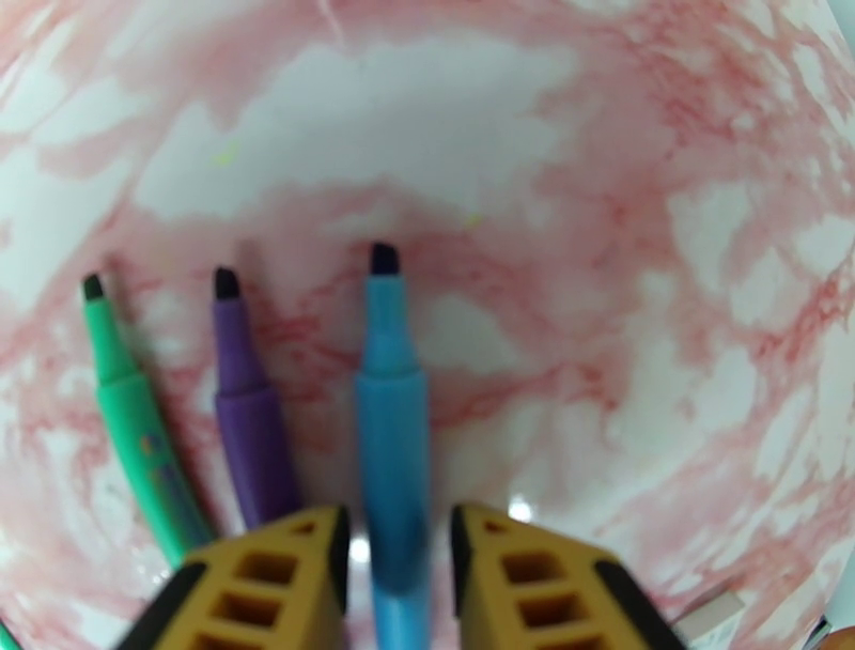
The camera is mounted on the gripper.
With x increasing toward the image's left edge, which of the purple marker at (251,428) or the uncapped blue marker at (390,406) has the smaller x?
the uncapped blue marker

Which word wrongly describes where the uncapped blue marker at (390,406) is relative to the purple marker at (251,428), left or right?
left

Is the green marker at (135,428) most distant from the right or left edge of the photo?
right

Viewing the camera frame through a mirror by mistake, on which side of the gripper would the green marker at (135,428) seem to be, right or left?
right

